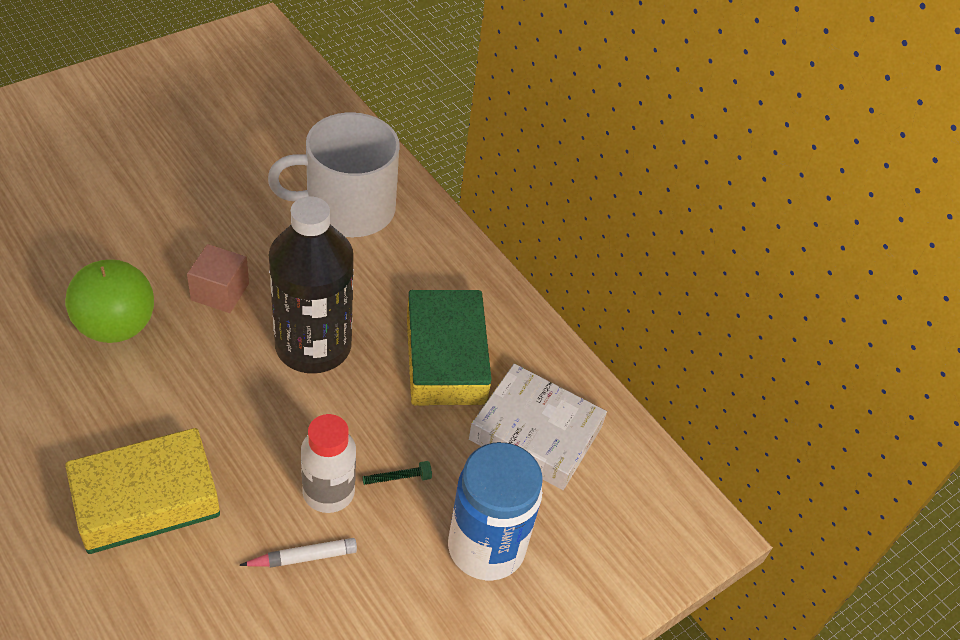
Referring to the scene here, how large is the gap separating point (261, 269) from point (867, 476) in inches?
28.68

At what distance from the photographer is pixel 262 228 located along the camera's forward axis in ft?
3.49

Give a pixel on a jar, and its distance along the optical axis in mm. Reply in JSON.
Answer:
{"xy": [495, 510], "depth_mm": 773}

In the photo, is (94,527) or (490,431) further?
(490,431)

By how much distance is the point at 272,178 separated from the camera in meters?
1.03

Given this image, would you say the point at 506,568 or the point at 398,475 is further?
the point at 398,475

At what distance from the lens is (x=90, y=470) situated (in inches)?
33.22

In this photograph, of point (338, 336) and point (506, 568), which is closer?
point (506, 568)

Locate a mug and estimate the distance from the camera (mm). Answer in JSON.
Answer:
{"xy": [353, 154], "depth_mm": 1096}

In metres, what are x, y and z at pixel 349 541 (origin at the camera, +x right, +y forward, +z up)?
(-0.101, 0.854, -0.171)

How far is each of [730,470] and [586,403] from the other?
62.1 centimetres

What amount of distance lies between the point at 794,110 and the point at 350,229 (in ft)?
1.54

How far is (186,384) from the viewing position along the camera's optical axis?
943 millimetres

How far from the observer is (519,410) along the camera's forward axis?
0.93 meters

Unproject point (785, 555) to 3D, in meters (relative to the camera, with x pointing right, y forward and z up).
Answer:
(0.406, 1.470, -0.313)

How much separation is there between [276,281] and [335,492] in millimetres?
175

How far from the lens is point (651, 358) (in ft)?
5.06

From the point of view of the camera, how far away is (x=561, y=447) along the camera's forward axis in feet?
2.99

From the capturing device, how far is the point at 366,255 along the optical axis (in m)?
1.05
